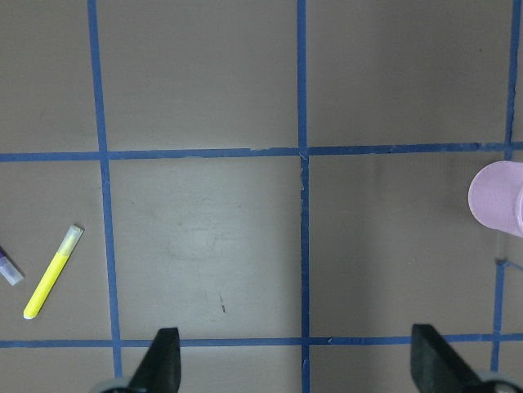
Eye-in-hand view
[INFO] claw alignment to the cup: Right 23 cm, up 3 cm
[INFO] camera-to-cup distance: 39 cm
